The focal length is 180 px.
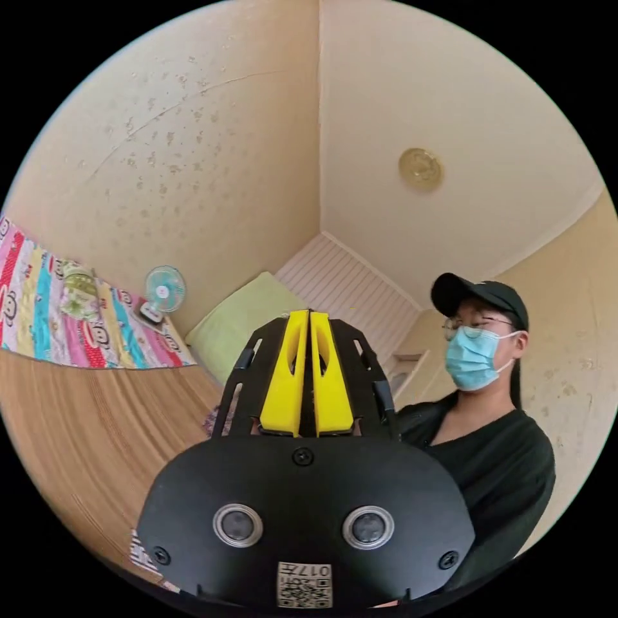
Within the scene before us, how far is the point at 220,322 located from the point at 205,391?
1332 millimetres

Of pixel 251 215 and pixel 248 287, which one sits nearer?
pixel 251 215

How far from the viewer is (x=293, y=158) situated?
155.1 cm

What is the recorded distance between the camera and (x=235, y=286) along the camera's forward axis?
2.461m

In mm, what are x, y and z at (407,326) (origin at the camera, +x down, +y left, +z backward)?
(209, -1585, -2810)

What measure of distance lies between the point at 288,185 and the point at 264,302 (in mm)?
1594

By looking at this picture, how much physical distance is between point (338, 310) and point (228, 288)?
5.591ft

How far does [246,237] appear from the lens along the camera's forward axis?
1.985m

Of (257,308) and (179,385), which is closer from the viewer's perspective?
(179,385)

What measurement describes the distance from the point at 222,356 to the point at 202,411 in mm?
1310

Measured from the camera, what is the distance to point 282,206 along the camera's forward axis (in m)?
2.037

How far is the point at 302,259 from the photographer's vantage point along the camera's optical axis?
3.104 metres

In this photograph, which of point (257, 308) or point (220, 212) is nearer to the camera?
point (220, 212)

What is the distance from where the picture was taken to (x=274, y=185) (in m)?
1.694

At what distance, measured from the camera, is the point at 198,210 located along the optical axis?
50.44 inches

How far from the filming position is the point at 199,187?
44.25 inches

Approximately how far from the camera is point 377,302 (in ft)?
9.541

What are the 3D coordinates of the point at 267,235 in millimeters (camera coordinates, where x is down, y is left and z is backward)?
(-1030, 593, -2233)

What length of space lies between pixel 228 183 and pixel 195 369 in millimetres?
1695

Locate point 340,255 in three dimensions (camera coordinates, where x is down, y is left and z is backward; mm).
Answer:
(-1045, -492, -3116)

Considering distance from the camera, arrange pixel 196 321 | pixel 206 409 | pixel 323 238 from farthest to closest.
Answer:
pixel 323 238, pixel 196 321, pixel 206 409

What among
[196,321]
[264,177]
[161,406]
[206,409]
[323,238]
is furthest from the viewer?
[323,238]

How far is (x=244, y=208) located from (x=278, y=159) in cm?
63.3
